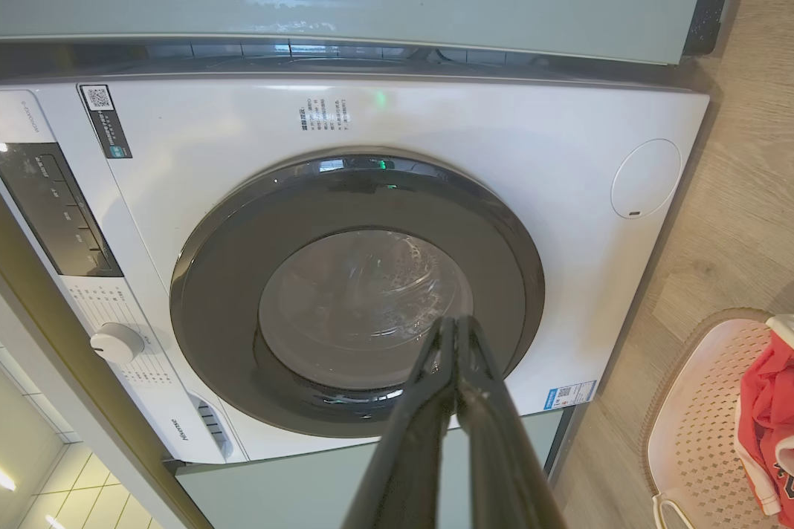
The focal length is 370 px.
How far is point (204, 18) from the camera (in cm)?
32.5
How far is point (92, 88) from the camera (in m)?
0.325
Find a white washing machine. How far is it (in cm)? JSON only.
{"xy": [273, 210], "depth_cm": 38.0}
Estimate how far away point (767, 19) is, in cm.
40.9
